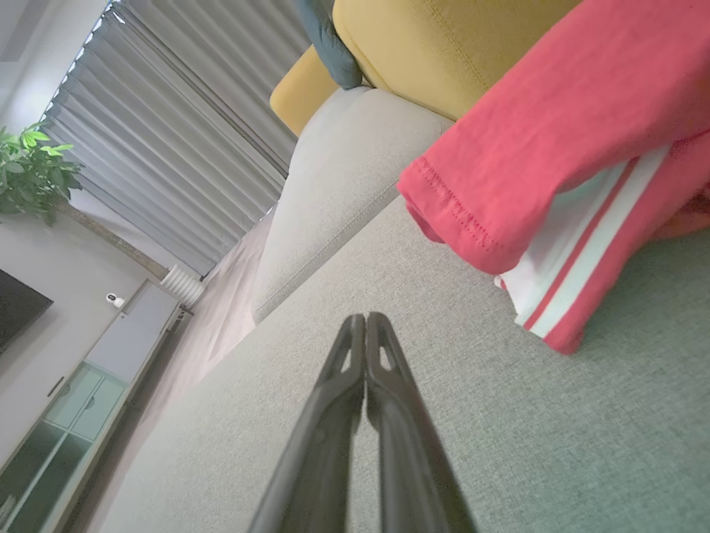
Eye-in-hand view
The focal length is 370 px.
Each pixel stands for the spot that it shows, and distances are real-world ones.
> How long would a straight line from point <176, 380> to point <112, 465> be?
0.61 meters.
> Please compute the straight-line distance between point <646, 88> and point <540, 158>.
0.04 meters.
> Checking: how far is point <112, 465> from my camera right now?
2.10 meters.
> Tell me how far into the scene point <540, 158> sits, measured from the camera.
0.14 meters.
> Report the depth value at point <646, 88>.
0.13 meters.
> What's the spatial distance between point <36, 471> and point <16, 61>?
3.43 meters.
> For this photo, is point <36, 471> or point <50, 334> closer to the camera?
Point <36, 471>.
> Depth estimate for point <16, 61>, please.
3.21 meters.
